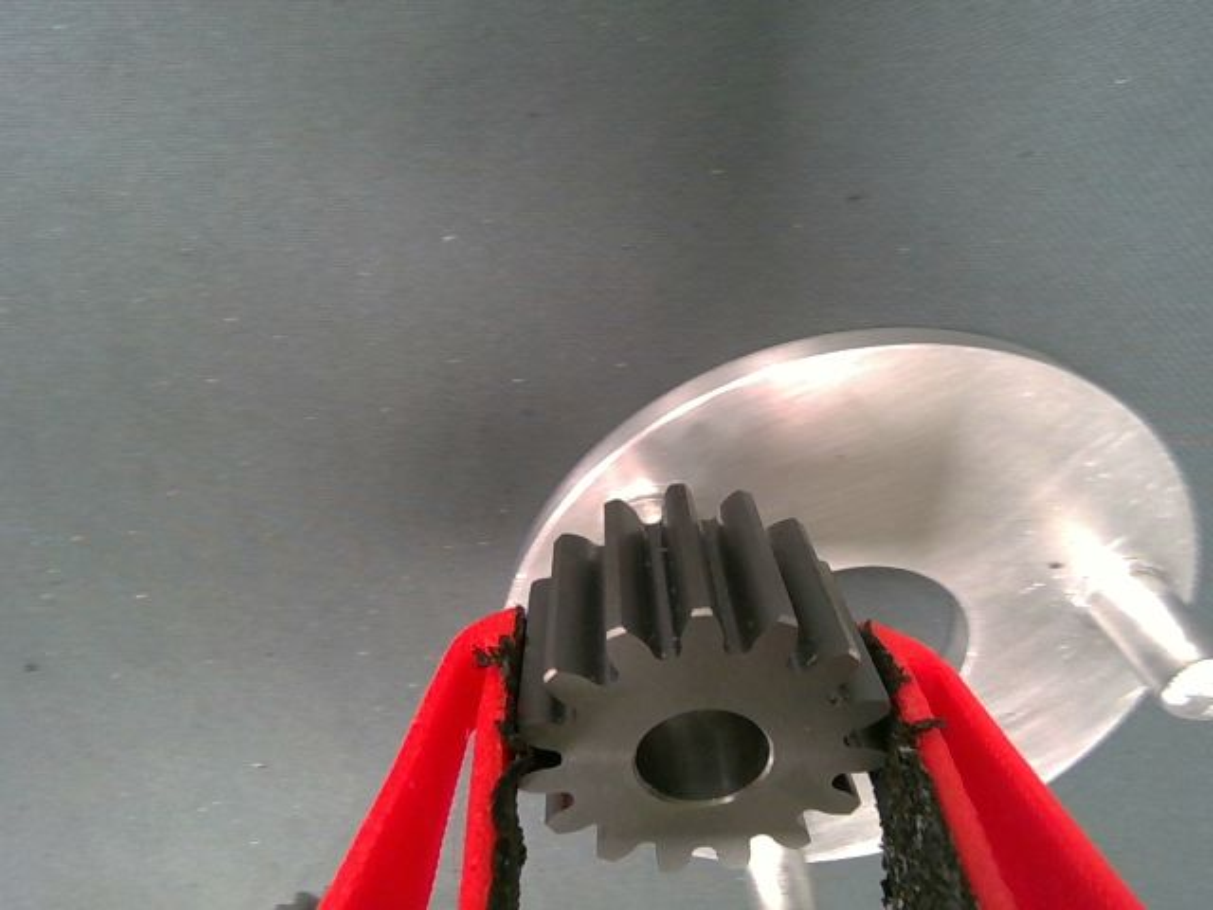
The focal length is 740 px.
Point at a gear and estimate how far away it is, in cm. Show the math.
Location: (702, 696)
Endpoints: (523, 661), (888, 700)
Size in the image = √((888 - 523)² + (700 - 661)²) = 367 px
Physical size ≈ 4.0 cm
Distance = focal length · physical size / size in the image = 740 · 4.0 / 367 = 8.1 cm
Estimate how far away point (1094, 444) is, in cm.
12.9
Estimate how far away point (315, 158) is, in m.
0.10
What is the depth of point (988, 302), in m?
0.12
